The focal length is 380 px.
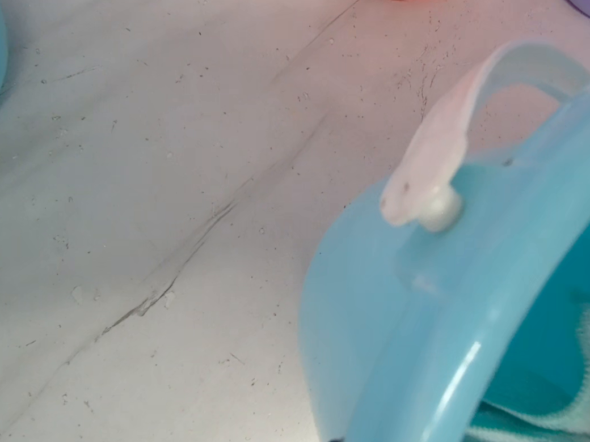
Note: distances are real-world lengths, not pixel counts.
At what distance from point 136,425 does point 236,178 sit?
17.3cm

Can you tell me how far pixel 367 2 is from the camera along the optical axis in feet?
1.158

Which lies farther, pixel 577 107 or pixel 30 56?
pixel 30 56

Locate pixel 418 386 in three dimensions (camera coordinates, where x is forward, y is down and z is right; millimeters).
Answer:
(57, 25, 20)

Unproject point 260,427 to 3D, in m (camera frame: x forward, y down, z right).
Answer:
(0.273, 0.137, -0.023)

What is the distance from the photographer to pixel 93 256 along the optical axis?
29.7 centimetres

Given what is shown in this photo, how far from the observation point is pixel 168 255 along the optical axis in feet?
0.977

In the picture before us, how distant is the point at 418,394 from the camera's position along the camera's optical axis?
0.184ft

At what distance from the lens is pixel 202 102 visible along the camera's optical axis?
1.066 feet

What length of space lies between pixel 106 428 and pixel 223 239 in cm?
13.6

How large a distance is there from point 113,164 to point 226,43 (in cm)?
12.4

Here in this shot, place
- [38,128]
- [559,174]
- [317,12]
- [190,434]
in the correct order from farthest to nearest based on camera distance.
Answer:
1. [317,12]
2. [38,128]
3. [190,434]
4. [559,174]

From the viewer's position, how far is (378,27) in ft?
1.144

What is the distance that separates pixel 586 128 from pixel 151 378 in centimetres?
29.0

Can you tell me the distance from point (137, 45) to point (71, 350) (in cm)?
21.3

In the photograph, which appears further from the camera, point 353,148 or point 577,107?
point 353,148

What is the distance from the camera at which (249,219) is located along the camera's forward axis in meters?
0.306

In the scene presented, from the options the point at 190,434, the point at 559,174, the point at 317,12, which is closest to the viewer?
the point at 559,174

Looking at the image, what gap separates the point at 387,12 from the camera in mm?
352

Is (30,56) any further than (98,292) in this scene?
Yes

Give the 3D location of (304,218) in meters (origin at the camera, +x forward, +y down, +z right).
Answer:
(0.307, -0.001, 0.010)

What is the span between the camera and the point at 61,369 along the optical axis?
0.917ft
